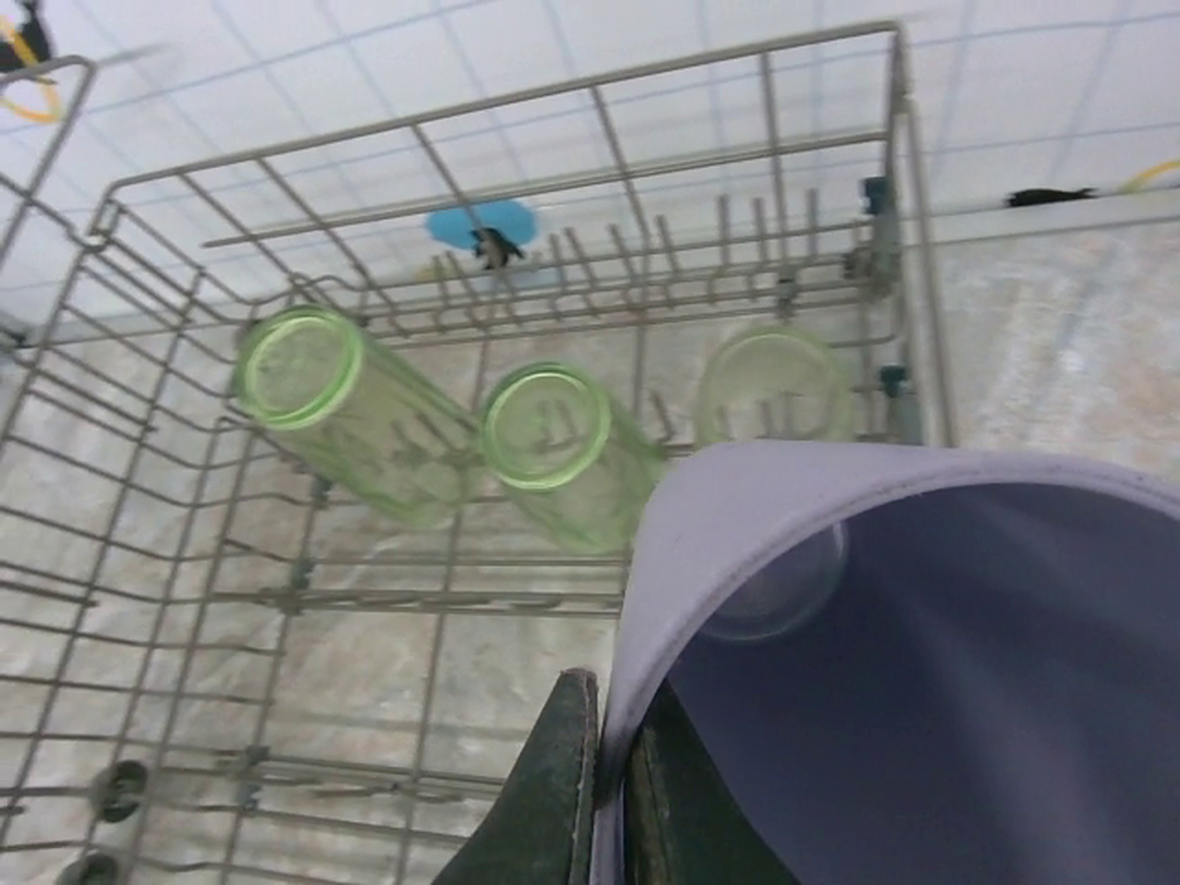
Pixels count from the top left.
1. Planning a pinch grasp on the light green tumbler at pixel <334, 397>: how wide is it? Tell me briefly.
Just about 6.8 cm.
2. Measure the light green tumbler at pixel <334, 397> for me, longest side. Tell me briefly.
I make the light green tumbler at pixel <334, 397> about 15.1 cm.
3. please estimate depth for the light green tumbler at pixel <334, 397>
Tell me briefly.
Looks like 32.0 cm.
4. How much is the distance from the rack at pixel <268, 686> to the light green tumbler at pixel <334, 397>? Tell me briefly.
They're about 25.1 cm apart.
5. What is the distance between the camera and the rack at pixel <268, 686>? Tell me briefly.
The depth is 46.6 cm.
